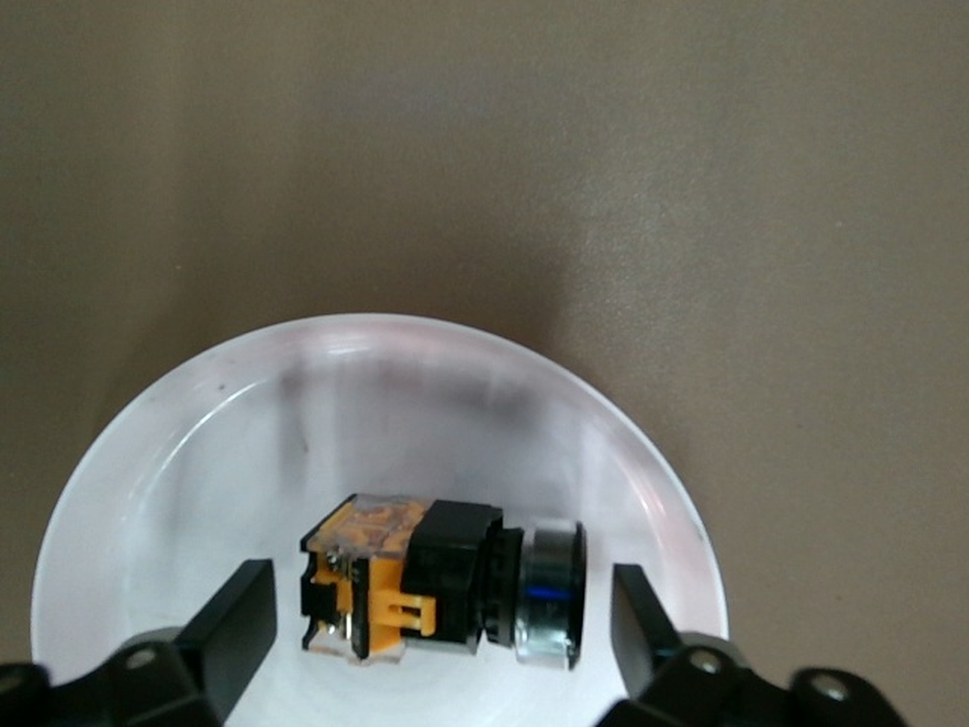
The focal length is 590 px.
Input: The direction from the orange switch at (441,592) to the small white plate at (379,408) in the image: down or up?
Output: Up.
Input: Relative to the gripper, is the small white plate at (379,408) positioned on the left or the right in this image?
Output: Left.
